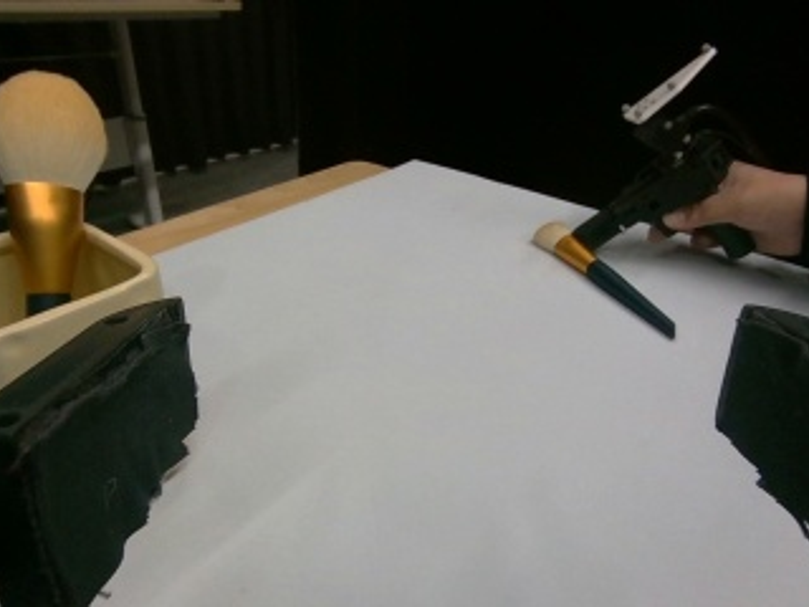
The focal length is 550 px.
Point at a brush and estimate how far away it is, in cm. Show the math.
Location: (41, 120)
Edges: (27, 71), (75, 259)
Apparent span = sqrt((75 - 27)^2 + (259 - 71)^2) = 194 px
True span ≈ 8.1 cm
Depth = focal length * true span / apparent span = 550 * 8.1 / 194 = 23.0 cm
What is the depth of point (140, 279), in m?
0.21
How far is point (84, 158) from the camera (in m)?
0.24
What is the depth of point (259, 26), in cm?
234.1
